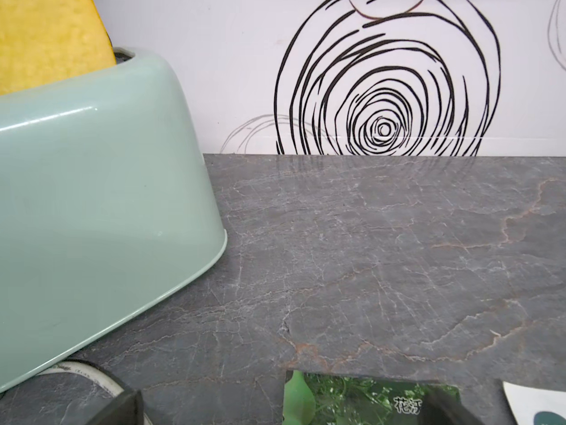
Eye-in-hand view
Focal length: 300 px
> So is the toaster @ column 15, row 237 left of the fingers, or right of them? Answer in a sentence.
Relative to my fingers, the toaster is on my left.
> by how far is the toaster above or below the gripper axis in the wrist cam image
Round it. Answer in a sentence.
In the wrist view, the vertical jog that puts the tool tip in line with the toaster is 1 cm up.
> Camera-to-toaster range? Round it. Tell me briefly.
From the lens, the toaster is about 17 cm away.
